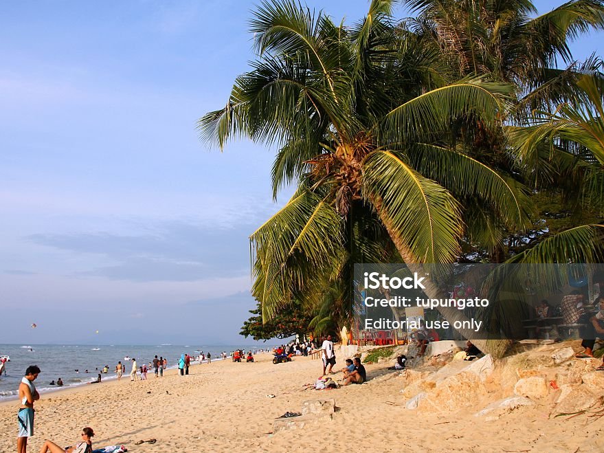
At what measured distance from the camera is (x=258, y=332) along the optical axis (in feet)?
137

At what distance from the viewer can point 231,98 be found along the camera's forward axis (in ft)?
35.2

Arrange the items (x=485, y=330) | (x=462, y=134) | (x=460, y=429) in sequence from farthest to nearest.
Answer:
(x=462, y=134)
(x=485, y=330)
(x=460, y=429)

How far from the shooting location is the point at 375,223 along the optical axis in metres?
11.1

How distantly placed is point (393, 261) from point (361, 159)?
9.33 feet

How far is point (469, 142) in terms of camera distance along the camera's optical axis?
39.9ft

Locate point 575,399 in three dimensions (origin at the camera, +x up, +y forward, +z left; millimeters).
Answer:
(-2349, 7587, -3723)

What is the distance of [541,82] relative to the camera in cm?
1433

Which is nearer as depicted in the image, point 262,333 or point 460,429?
point 460,429

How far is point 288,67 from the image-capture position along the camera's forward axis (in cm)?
1046

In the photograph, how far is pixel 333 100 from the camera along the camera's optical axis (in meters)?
10.0

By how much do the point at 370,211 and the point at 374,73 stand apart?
106 inches

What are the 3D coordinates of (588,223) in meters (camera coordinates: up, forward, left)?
(0.07, 10.43, -5.37)

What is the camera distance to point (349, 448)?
8.01m

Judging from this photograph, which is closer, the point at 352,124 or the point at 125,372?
the point at 352,124

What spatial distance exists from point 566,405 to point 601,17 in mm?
10244

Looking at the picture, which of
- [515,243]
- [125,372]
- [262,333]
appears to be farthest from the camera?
[125,372]

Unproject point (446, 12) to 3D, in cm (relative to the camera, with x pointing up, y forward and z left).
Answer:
(527, 1353, -356)

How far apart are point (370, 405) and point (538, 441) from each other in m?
4.56

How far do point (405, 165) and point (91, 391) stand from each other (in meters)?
20.4

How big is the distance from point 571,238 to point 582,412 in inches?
91.6

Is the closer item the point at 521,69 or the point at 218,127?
the point at 218,127

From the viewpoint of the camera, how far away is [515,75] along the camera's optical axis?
14.0 metres
